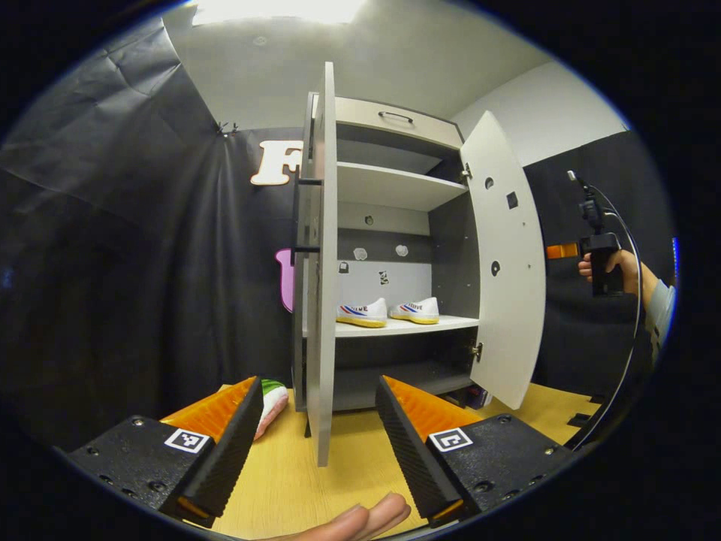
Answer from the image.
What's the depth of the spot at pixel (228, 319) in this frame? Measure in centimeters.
77.9 cm or so.

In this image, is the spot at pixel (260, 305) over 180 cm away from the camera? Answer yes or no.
No

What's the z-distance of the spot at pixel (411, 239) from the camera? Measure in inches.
The camera is 34.1 in from the spot at pixel (411, 239).

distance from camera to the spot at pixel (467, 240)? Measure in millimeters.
Roughly 664 mm.

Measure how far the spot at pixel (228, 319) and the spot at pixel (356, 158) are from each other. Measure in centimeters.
I get 81.3 cm.

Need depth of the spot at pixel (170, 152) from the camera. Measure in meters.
I'd estimate 0.451 m.

